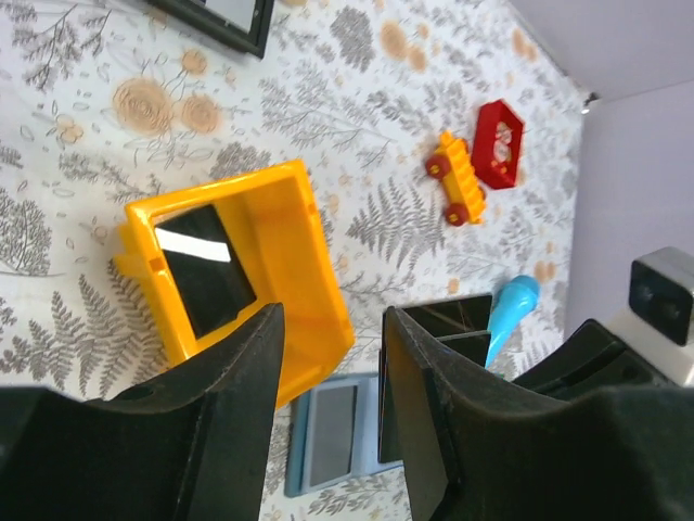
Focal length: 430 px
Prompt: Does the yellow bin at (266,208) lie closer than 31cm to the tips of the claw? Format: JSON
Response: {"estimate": true}

